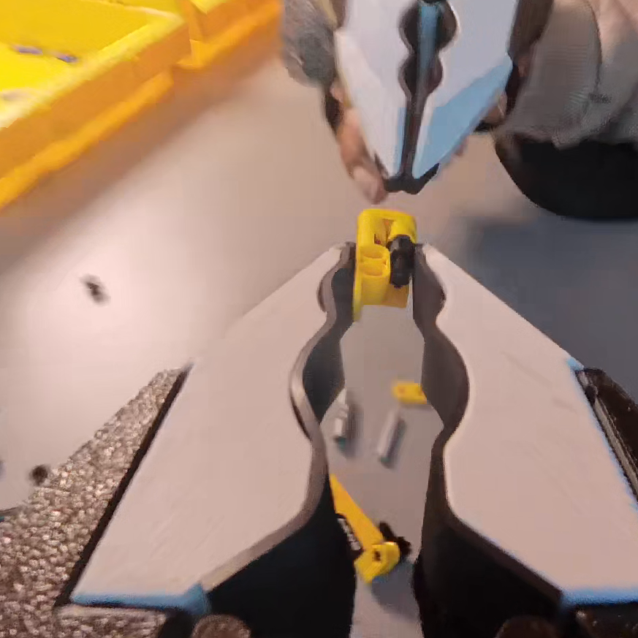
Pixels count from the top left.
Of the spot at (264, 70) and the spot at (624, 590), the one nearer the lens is the spot at (624, 590).
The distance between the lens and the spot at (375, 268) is 138 mm.
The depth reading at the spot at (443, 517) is 73 mm.
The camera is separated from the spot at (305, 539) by 71 mm.
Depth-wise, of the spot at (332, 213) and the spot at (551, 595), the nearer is the spot at (551, 595).
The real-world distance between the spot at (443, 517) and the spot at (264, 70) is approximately 473 mm.
